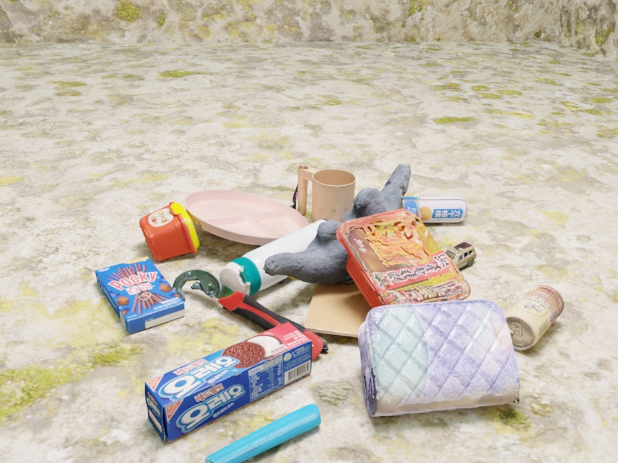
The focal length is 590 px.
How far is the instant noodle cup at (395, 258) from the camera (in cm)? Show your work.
Edge pixels: (337, 232), (470, 293)
True size parallel to the image plane ≈ 22.3 cm
Apparent size = √((470 − 337)² + (293 − 232)²) = 146 px
Distance from the camera = focal length × true size ÷ apparent size = 590 × 22.3 ÷ 146 = 90.1 cm
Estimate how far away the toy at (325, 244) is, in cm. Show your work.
Edge pixels: (266, 272), (410, 167)
True size parallel to the image plane ≈ 29.7 cm
Apparent size = √((410 − 266)² + (272 − 167)²) = 178 px
Distance from the camera = focal length × true size ÷ apparent size = 590 × 29.7 ÷ 178 = 98.4 cm
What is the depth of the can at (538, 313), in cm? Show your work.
Edge pixels: (560, 294), (512, 343)
True size parallel to the image plane ≈ 10.2 cm
Apparent size = √((560 − 512)² + (343 − 294)²) = 69 px
Distance from the camera = focal length × true size ÷ apparent size = 590 × 10.2 ÷ 69 = 87.2 cm
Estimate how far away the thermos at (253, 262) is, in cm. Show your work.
Edge pixels: (219, 274), (325, 221)
True size parallel to the image plane ≈ 19.7 cm
Apparent size = √((325 − 219)² + (274 − 221)²) = 119 px
Distance from the camera = focal length × true size ÷ apparent size = 590 × 19.7 ÷ 119 = 97.7 cm
